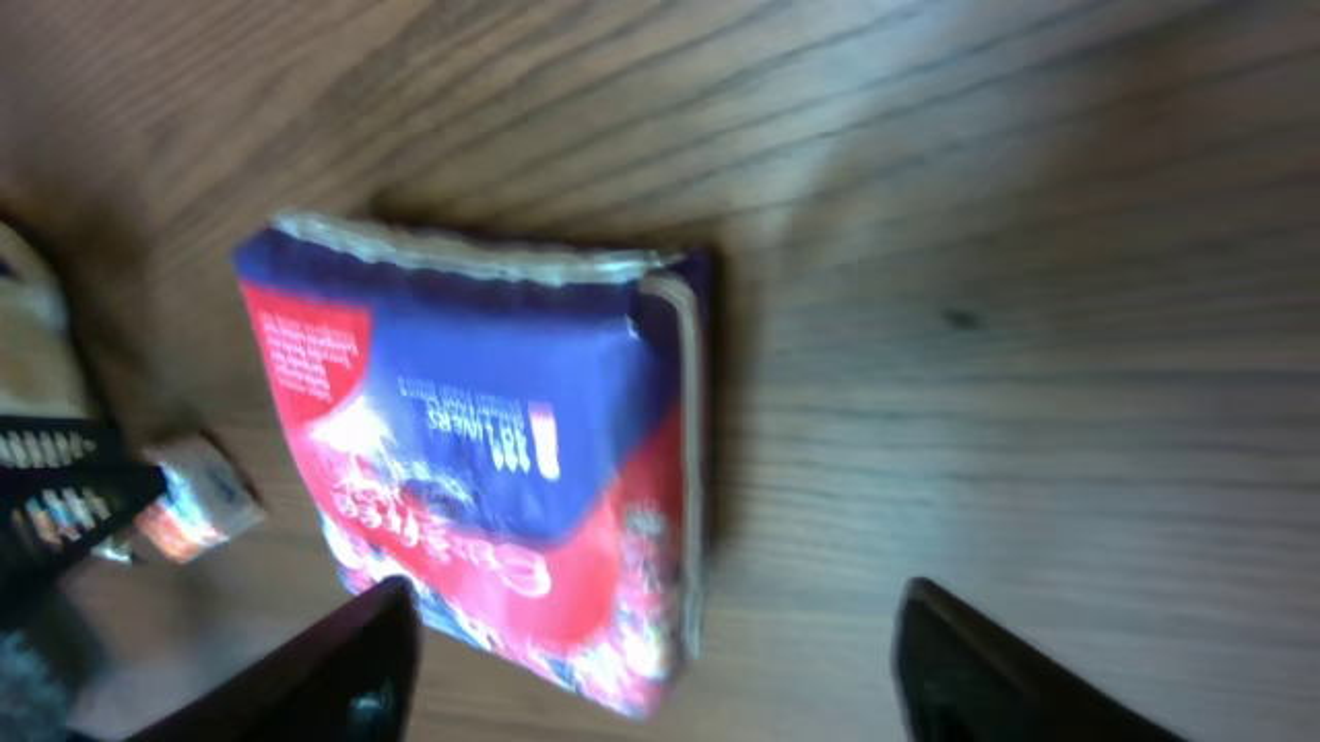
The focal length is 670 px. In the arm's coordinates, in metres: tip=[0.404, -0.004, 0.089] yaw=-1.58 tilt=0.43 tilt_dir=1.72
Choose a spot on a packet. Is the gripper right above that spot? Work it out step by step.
Packet: pixel (487, 367)
Going straight down, the gripper lands at: (813, 341)
Error right in the picture ≈ -0.060 m
Error up in the picture ≈ 0.005 m, after correcting for the viewing angle (in raw pixels, the point is below the landing spot)
Picture right, in the arm's axes = (cos(yaw), sin(yaw)) = (cos(-1.58), sin(-1.58)) = (-0.009, -1.000)
Picture up, in the arm's axes = (-sin(yaw), cos(yaw)) = (1.000, -0.009)
Move = error right * picture right + error up * picture up = -0.060 * (-0.009, -1.000) + 0.005 * (1.000, -0.009) = (0.006, 0.060) m
Target = tip + move = (0.404, -0.004) + (0.006, 0.060) = (0.410, 0.056) m
Length of the move = sqrt(0.006^2 + 0.060^2) = 0.060 m
Lined up (within 0.02 m)? 0.060 >= 0.02, so no
